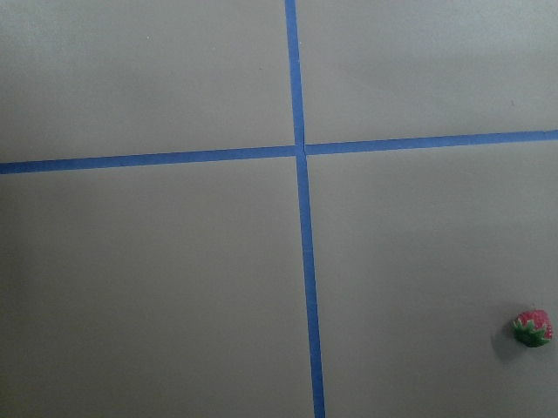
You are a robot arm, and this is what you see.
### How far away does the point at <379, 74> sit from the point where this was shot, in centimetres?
38.0 cm

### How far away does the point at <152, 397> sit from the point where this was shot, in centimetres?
35.9 cm

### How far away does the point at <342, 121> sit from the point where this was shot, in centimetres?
37.7 cm

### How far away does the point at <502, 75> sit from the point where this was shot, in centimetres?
38.5 cm

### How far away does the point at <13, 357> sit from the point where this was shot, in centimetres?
35.6 cm

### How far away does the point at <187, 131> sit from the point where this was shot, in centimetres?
37.1 cm

